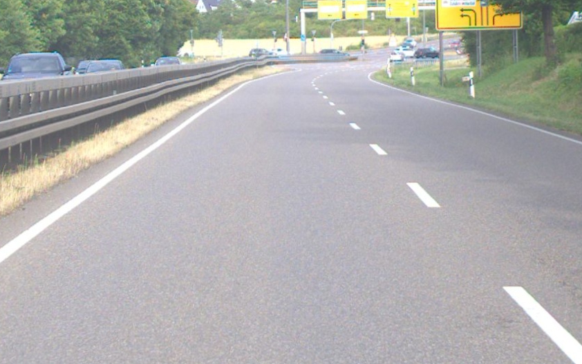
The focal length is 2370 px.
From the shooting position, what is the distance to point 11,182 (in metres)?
26.0

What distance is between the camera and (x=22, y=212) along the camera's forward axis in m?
21.7

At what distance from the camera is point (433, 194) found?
2512cm

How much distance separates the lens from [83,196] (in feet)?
80.4

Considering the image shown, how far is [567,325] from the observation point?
13.3 metres

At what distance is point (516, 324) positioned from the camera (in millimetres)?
13362
